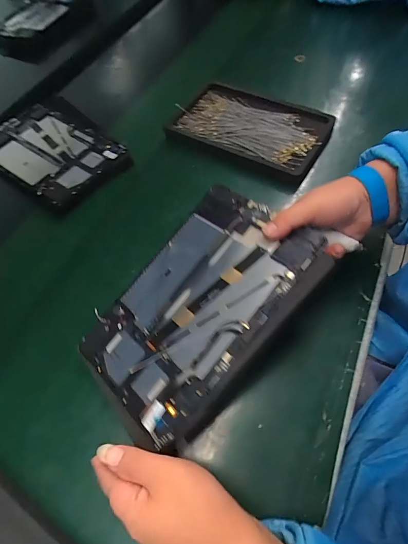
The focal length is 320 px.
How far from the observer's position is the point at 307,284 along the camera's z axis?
0.285 m

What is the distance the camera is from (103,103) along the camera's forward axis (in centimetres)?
74.0

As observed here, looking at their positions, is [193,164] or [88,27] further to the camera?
[88,27]

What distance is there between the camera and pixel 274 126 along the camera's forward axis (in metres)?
0.496

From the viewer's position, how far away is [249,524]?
0.220 meters

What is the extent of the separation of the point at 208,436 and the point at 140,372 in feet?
0.302

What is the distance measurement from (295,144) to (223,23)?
17.10 inches

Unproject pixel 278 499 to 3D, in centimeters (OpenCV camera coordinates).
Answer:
(6.7, 20.5, 28.5)

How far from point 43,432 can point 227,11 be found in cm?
86.2

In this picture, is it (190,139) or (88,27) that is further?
(88,27)

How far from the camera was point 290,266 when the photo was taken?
29.4 cm

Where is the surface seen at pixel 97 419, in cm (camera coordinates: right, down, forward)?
(-11.1, 15.4, 32.8)

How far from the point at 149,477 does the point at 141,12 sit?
3.048 feet

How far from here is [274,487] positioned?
29.0 cm

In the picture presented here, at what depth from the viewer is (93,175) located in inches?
19.48

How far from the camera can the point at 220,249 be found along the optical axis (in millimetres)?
328

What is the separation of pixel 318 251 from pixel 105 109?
0.680m

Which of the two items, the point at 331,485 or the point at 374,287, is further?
the point at 374,287

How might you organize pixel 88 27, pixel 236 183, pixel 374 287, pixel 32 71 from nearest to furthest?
1. pixel 374 287
2. pixel 236 183
3. pixel 88 27
4. pixel 32 71

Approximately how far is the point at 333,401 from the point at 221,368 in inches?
5.34

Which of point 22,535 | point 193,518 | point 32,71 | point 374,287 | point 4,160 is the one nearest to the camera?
point 193,518

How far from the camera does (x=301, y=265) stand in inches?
11.47

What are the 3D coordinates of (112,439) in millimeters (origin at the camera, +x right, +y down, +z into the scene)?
(-91, 165, 312)
